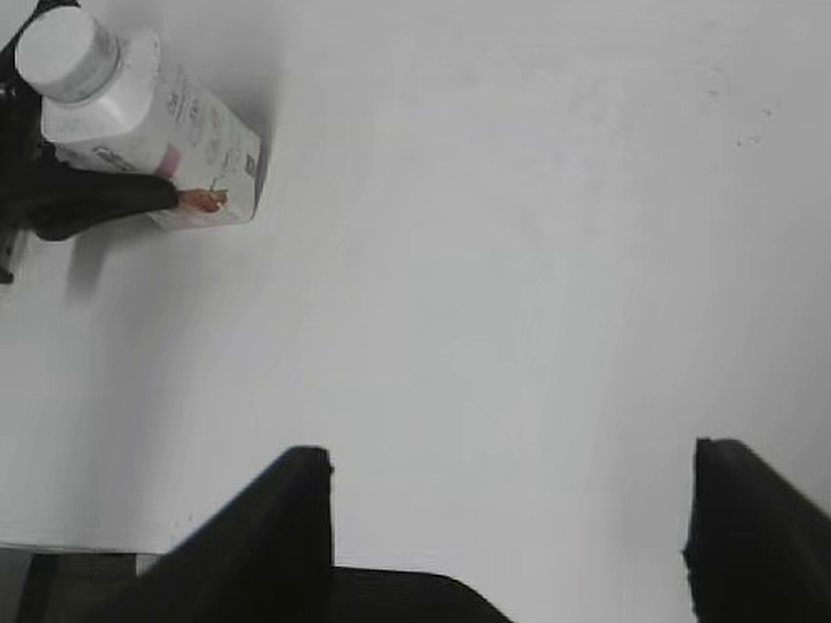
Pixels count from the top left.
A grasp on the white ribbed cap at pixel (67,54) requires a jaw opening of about 4.1 cm.
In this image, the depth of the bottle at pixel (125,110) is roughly 35.9 cm.
